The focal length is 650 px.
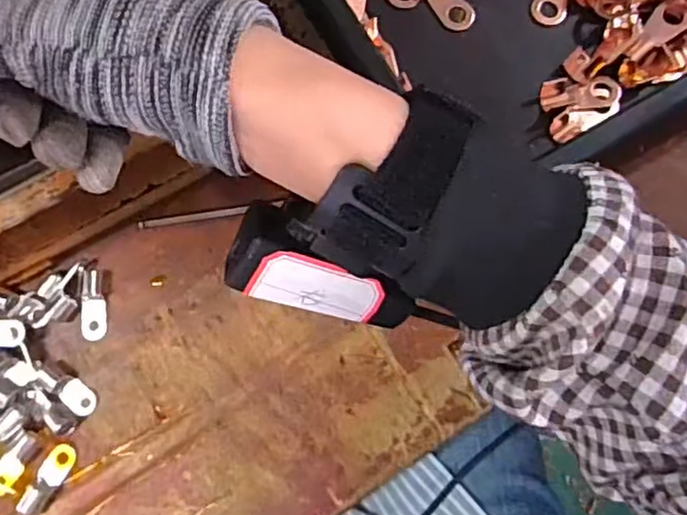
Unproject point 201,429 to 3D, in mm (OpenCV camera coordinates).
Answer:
(-69, 82, 317)

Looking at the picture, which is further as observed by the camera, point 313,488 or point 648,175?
point 648,175

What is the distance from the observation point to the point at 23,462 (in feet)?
1.012

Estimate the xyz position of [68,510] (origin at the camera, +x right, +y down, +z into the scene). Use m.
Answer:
(-0.129, 0.118, 0.309)

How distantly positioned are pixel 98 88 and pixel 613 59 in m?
0.274

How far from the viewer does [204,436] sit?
31.7 cm

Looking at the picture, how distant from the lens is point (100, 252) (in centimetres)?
33.1

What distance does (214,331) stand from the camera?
1.068ft

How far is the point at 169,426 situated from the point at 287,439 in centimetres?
5.7

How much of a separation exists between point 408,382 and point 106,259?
0.164 m

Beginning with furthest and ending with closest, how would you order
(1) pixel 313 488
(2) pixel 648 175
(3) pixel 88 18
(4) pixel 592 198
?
(2) pixel 648 175, (1) pixel 313 488, (4) pixel 592 198, (3) pixel 88 18

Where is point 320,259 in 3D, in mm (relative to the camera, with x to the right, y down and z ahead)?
(-9, 0, 232)

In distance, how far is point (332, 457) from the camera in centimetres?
31.6

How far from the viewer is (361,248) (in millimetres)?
206

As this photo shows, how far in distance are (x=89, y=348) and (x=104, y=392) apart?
0.90 inches

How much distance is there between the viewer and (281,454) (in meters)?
0.316

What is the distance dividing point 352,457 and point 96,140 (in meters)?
0.188

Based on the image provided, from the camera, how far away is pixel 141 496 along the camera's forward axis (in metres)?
0.311

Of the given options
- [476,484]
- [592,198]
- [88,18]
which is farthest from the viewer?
[476,484]

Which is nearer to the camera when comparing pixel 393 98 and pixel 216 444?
pixel 393 98

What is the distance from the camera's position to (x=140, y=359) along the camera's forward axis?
0.323 m

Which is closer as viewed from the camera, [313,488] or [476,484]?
[313,488]

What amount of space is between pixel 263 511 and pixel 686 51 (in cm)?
31.8
